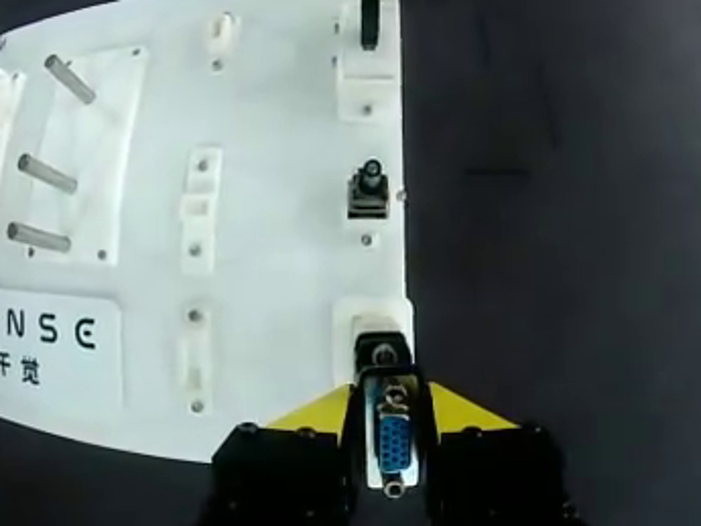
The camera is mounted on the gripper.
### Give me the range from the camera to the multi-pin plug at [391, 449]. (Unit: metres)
0.095 m

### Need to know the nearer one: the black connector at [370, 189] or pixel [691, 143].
the black connector at [370, 189]

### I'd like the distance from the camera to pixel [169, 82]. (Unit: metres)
0.199 m

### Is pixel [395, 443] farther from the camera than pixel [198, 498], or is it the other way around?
pixel [198, 498]

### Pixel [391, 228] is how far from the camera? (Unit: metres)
0.191 m

